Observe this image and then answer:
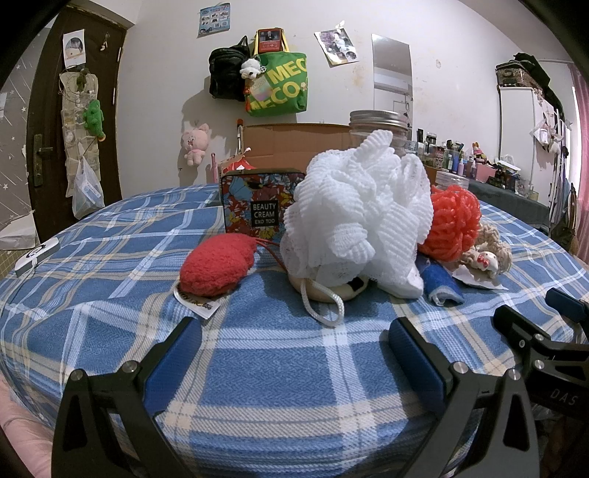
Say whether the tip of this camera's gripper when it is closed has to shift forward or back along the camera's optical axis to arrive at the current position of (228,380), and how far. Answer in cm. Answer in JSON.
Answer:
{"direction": "back", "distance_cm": 4.9}

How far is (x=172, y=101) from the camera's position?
1.017 metres

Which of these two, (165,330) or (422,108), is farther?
(422,108)

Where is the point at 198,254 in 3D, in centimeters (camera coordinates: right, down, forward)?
(-5.5, 0.0, 12.1)

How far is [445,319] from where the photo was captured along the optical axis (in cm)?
11.2

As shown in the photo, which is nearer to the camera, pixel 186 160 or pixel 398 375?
pixel 398 375

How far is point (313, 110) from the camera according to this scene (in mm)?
1140

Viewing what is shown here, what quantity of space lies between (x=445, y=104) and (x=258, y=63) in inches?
51.28

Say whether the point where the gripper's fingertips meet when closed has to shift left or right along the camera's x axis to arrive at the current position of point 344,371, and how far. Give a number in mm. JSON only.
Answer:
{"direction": "right", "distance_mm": 22}

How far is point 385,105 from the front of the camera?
3.681 ft

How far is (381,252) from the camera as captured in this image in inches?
4.13

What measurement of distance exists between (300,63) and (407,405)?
1322 millimetres

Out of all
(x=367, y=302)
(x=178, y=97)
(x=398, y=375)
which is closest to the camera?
(x=398, y=375)

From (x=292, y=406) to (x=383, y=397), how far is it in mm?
36

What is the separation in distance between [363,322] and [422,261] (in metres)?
0.076

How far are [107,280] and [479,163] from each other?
1777 mm

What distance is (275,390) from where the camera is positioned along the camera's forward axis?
0.079m

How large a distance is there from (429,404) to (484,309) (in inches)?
4.04

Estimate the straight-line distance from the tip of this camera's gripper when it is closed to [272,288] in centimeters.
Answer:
2.2

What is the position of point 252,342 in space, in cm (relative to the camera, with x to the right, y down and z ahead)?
(-2.1, 4.3, 10.3)

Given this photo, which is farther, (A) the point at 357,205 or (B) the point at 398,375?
(A) the point at 357,205

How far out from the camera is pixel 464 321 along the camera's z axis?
109 millimetres

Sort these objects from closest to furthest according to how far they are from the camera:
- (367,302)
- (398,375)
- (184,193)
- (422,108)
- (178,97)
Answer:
(398,375), (367,302), (184,193), (178,97), (422,108)

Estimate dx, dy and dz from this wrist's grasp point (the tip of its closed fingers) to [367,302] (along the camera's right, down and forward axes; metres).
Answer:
(0.044, -0.006, 0.001)

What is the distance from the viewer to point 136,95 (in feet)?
3.087

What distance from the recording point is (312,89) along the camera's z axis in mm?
1075

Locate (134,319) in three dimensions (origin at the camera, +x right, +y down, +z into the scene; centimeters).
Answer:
(-9.1, 3.7, 10.0)
